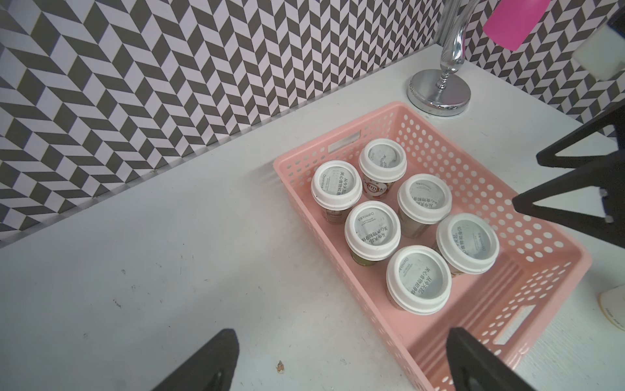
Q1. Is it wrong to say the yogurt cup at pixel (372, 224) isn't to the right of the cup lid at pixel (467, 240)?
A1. no

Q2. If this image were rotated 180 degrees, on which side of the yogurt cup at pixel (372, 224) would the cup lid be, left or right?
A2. left

